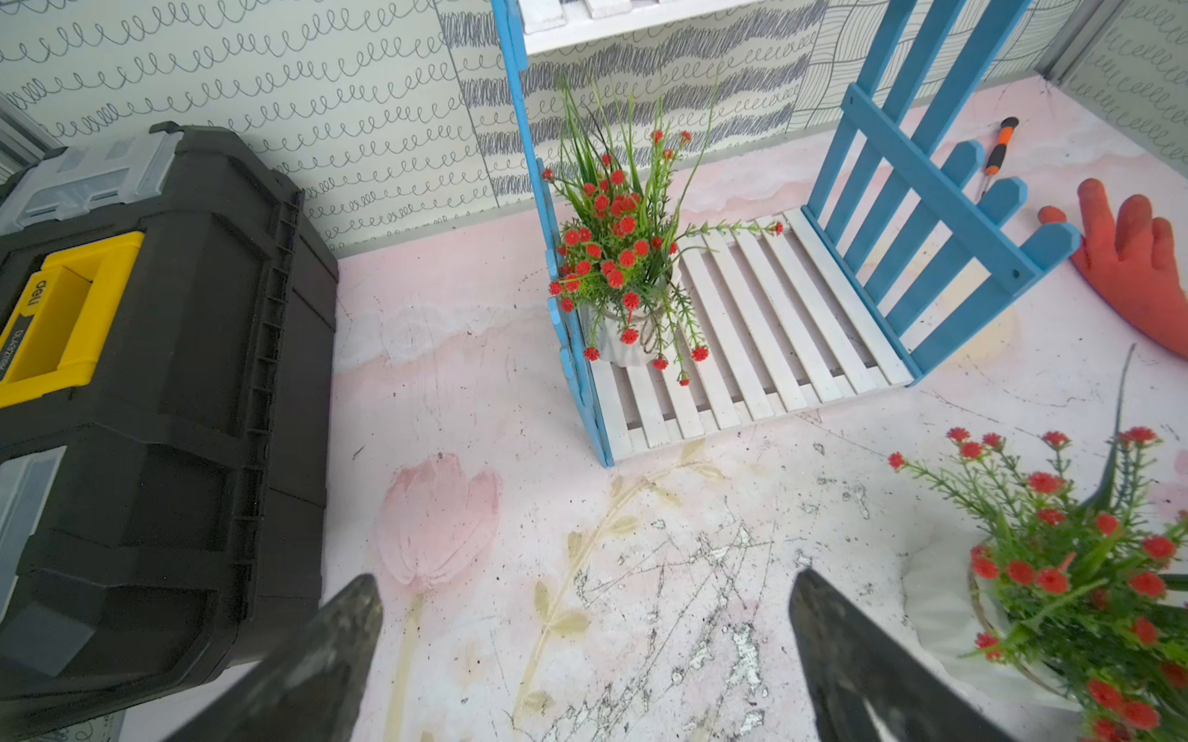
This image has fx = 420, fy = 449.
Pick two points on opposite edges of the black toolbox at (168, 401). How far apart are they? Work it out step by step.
Physical size ≈ 40.0 cm
Edge pixels: (168, 123), (168, 693)
Size in the image = 693 − 123 = 570 px
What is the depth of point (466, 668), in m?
0.306
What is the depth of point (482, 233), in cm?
51.8
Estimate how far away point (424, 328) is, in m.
0.458
